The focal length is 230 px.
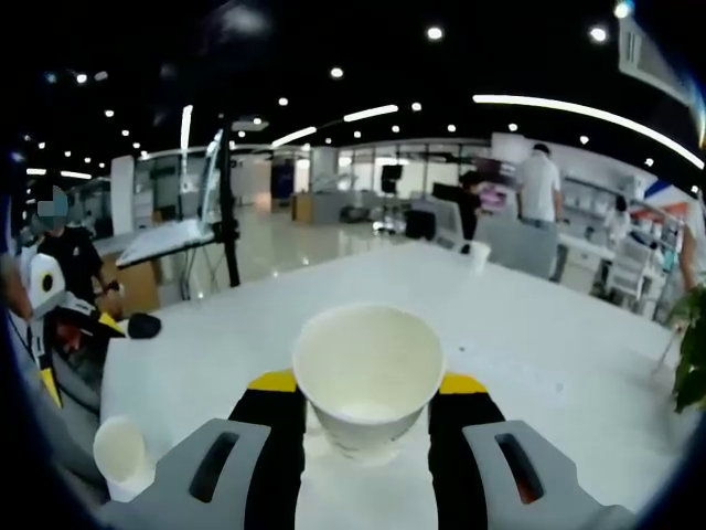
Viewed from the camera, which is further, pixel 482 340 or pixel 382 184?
pixel 382 184

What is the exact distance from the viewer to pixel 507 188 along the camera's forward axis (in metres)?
2.39

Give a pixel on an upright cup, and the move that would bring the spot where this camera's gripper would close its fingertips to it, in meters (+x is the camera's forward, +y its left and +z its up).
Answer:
(370,375), offset (0.000, 0.008, -0.008)

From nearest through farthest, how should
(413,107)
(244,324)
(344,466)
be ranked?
(344,466) < (244,324) < (413,107)

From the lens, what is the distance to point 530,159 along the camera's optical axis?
5.452 feet

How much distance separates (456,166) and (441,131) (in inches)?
37.00

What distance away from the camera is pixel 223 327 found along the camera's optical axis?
0.39 metres

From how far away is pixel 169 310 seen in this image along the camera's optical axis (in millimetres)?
405

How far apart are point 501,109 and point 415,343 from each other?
16.533 feet

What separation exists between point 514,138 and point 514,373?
5226 mm

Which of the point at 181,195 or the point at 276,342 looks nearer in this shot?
the point at 276,342

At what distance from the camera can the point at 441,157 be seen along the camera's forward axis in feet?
16.61

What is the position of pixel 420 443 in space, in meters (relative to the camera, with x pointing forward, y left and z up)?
(0.207, -0.065, -0.199)

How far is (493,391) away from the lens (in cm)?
27.2

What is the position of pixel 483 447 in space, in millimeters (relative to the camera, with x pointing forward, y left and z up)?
(49, -37, -55)

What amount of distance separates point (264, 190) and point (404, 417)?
6587mm

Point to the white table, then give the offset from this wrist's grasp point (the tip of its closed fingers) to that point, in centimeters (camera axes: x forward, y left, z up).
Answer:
[530,331], offset (27.9, -35.4, -8.3)

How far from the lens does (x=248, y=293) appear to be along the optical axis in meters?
0.53

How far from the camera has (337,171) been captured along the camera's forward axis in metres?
5.75
